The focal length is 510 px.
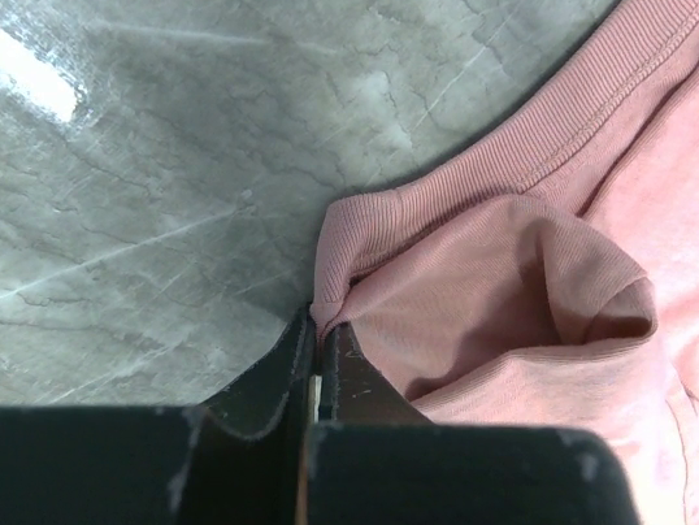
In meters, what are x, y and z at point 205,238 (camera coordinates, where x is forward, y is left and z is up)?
(0.129, 0.036, 0.006)

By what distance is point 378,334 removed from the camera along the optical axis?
0.156 metres

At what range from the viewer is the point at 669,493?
0.266 m

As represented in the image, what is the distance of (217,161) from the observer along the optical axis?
0.390 ft

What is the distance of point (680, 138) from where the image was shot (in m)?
0.152

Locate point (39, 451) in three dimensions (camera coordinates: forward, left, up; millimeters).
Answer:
(32, 20, -12)

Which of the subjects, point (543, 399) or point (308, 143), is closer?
point (308, 143)

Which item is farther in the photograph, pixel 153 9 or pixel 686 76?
pixel 686 76

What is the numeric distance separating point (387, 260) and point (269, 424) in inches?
3.29

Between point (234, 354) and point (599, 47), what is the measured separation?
0.131 meters

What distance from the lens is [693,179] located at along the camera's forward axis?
0.535 feet

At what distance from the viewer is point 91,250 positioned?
0.400ft

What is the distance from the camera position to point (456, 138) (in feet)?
0.438

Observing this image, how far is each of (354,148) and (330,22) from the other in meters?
0.030

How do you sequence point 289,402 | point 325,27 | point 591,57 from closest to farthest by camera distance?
point 289,402 → point 325,27 → point 591,57

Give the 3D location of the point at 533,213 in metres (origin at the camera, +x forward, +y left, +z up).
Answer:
(0.146, -0.053, 0.014)

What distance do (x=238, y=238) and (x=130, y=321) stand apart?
0.124 ft

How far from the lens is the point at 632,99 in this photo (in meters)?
0.140

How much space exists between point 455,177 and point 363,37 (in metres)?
0.045

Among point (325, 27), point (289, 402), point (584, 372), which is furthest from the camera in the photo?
point (584, 372)

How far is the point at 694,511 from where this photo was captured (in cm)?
28.6

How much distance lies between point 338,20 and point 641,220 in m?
0.120

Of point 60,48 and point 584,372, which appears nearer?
point 60,48
